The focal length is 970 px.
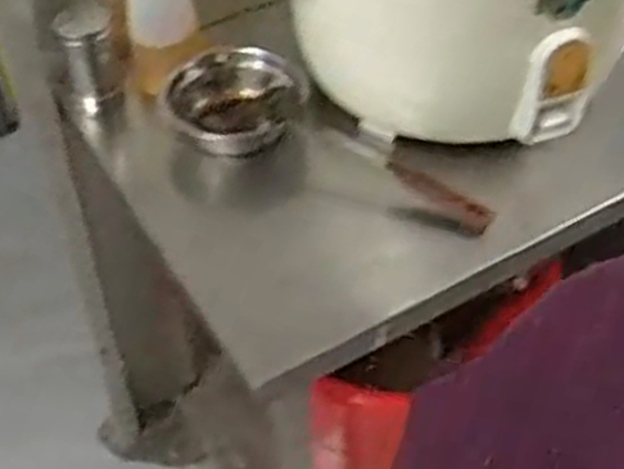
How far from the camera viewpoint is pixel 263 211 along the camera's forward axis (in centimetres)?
104.2

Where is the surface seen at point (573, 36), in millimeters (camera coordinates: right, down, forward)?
(244, -186, 921)

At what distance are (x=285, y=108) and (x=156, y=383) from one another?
2.204 feet

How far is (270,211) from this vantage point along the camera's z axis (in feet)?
3.42

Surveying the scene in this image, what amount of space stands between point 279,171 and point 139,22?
0.24 m

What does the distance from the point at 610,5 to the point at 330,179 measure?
0.33m

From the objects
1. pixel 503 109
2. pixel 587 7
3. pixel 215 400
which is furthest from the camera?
pixel 215 400

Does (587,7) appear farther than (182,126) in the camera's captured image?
No

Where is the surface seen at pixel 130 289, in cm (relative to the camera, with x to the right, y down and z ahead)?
(-26.5, 8.0, 140.8)

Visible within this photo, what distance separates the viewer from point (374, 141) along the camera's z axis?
1.04m

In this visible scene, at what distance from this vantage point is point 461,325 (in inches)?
37.59

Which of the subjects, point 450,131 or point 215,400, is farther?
point 215,400

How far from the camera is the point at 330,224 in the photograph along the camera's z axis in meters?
1.03

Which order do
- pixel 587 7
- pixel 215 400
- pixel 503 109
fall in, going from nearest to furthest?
pixel 587 7 → pixel 503 109 → pixel 215 400

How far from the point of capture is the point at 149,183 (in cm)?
103.5

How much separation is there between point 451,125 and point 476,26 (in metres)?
0.14

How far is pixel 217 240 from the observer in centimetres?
100.4

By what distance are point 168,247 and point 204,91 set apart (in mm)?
182

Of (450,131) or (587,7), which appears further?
(450,131)

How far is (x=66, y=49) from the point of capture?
3.410 feet

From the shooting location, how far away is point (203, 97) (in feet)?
3.48

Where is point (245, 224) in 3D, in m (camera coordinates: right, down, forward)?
(-0.070, -0.011, 1.028)

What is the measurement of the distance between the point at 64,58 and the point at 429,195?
0.43m
